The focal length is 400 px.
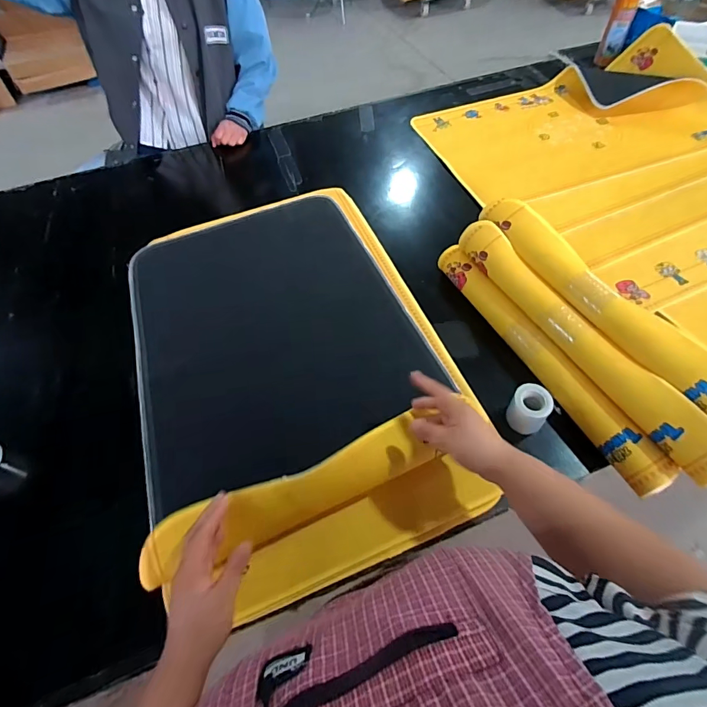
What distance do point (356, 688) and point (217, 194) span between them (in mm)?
1448

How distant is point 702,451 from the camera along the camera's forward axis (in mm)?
509

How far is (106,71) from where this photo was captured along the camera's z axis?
1022 mm

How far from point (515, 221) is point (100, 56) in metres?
1.143

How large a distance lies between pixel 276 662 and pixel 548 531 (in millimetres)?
301

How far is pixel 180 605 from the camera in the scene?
45.8 cm

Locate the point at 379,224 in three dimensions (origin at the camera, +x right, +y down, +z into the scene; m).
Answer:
(0.068, -0.332, 0.981)

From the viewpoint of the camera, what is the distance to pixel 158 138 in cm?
117.1

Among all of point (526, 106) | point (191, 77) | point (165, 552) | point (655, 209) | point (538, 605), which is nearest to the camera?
point (538, 605)

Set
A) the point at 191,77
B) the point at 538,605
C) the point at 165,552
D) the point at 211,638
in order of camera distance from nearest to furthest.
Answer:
the point at 538,605 < the point at 211,638 < the point at 165,552 < the point at 191,77

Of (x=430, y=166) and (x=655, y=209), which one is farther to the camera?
(x=430, y=166)

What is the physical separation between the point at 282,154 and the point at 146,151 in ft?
1.416

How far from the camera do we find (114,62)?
3.304 feet

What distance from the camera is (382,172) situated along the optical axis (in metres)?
1.112

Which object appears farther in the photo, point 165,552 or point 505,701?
point 165,552

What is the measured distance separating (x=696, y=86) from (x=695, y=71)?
0.046m

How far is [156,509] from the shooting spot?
63.2cm

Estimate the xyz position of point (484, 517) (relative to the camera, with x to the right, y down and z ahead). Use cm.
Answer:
(18.5, 22.2, 59.1)

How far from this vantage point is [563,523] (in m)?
0.448

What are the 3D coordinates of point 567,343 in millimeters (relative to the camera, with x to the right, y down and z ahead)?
(342, -22, 633)

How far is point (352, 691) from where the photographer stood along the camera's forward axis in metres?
0.266

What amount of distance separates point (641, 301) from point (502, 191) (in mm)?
418

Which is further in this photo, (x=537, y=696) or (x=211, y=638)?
(x=211, y=638)
